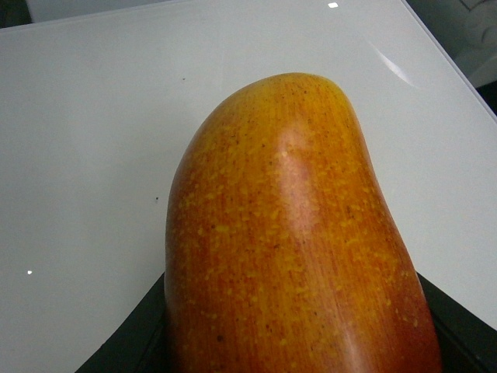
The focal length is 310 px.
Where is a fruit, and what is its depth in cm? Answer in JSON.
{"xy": [291, 242], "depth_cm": 5.7}
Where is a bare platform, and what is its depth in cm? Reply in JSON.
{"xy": [86, 155], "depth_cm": 15.4}
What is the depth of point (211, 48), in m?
0.189
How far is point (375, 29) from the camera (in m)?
0.218
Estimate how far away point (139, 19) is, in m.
0.189
